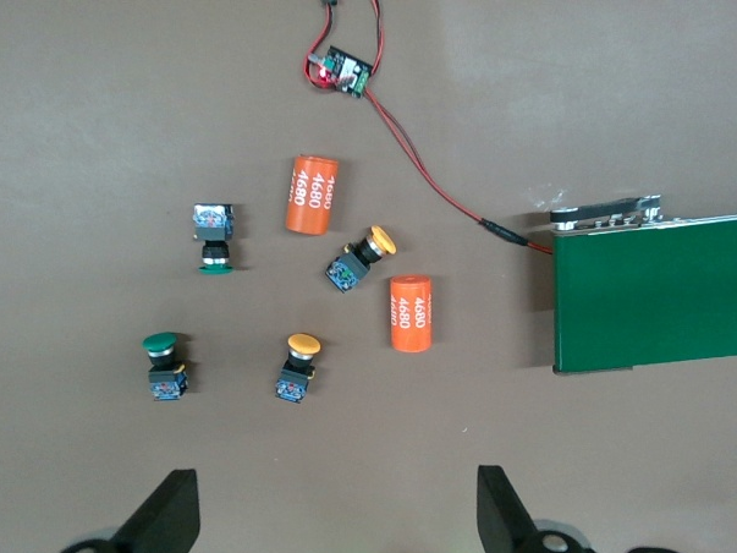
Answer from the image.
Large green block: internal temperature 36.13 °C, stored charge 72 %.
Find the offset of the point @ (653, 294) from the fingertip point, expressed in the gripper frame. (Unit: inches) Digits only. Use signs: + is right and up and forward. [12, 2, 13]
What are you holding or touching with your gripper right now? Nothing
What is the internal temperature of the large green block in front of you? 36.13 °C
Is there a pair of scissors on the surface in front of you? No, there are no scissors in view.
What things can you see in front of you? I can see two orange cylinders marked 4680, two green-topped and two yellow-topped push buttons, a small circuit board with red and black wires, a large green block, and two black gripper fingers.
